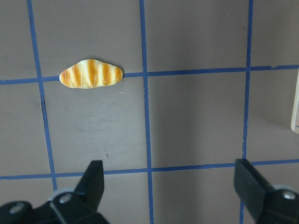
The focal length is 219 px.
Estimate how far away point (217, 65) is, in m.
0.500
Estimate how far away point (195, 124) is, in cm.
52.7
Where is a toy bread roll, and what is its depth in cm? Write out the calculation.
Position in the image: (91, 73)
Edges: (59, 77), (121, 69)
Apparent span = sqrt((121 - 59)^2 + (77 - 69)^2) = 63 px
True span: about 13.3 cm
Depth = focal length * true span / apparent span = 219 * 13.3 / 63 = 46.2 cm
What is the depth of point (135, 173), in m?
0.547
